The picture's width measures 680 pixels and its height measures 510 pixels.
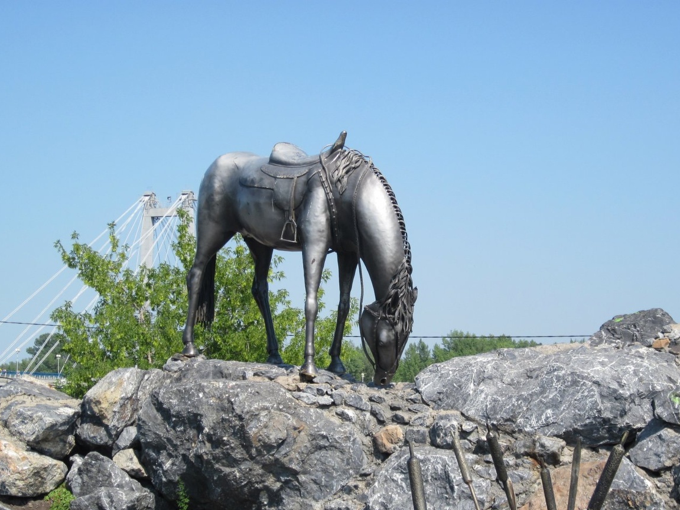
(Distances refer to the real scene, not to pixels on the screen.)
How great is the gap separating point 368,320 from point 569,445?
6.84 ft

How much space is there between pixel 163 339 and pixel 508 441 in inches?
403

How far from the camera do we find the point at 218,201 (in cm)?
956

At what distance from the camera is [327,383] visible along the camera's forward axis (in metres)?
8.30

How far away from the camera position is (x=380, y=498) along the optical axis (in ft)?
23.5

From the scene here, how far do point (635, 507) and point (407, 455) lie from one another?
1.78 meters

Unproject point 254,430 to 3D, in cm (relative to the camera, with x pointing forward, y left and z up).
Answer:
(757, 71, -147)

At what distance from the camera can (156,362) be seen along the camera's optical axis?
53.3ft

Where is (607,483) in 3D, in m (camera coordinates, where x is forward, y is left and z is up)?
(3.54, -1.05, -0.89)

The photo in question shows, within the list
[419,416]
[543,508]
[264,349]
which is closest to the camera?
[543,508]

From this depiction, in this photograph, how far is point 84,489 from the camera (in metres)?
8.70

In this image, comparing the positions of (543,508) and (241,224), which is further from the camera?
(241,224)

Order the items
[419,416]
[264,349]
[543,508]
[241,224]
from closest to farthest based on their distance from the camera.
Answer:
[543,508] < [419,416] < [241,224] < [264,349]

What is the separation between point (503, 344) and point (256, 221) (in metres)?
21.8

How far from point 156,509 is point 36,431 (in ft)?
5.05

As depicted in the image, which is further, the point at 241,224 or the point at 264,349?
the point at 264,349

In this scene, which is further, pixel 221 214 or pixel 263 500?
pixel 221 214

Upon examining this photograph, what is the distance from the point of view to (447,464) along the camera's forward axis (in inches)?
276

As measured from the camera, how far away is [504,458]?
7.05m

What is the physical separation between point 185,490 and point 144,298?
34.0 ft

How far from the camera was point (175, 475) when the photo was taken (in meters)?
8.25

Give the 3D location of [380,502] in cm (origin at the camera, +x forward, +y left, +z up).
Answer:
(716, -32, -196)

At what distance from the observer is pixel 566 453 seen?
22.9 feet
